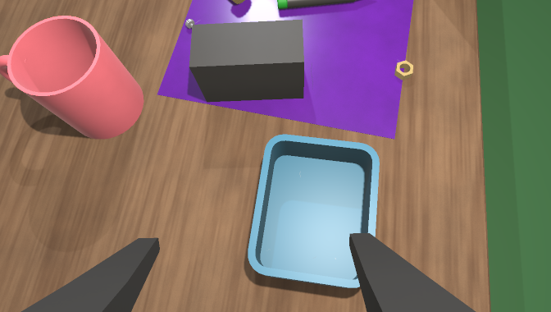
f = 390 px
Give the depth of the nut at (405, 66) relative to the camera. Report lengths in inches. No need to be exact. ~15 in
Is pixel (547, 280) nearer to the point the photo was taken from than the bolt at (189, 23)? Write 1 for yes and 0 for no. 0
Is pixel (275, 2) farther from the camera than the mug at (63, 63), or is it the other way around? pixel (275, 2)
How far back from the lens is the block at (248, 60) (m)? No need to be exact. ~0.33 m
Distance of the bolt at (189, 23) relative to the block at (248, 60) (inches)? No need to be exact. ~5 in
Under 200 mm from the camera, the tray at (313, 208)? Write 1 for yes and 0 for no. 0
